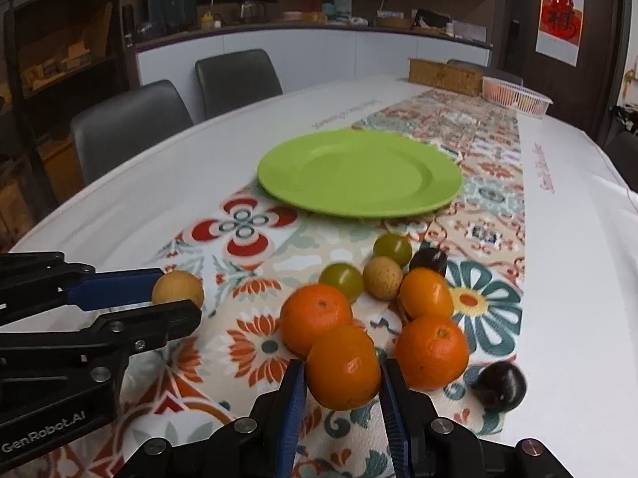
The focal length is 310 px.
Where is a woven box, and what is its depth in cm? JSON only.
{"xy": [425, 72], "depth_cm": 85.5}
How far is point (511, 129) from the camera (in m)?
0.564
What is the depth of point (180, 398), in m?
0.146
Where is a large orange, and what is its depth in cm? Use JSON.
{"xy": [342, 369], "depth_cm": 10.4}
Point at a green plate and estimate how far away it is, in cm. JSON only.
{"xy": [350, 174], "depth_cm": 31.7}
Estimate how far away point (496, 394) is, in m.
0.136
